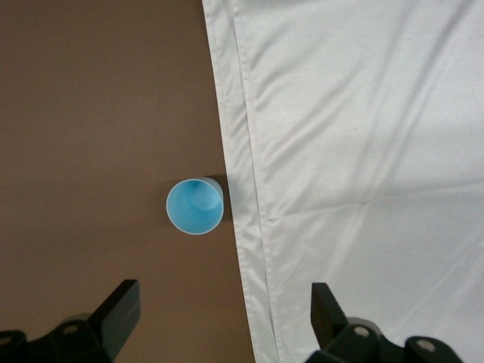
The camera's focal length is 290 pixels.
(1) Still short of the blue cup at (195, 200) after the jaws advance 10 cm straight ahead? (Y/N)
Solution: Y
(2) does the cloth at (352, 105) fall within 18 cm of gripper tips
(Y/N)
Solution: N
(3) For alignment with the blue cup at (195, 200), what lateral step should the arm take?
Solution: left by 6.8 cm
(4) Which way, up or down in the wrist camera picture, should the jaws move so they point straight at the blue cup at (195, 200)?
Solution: up
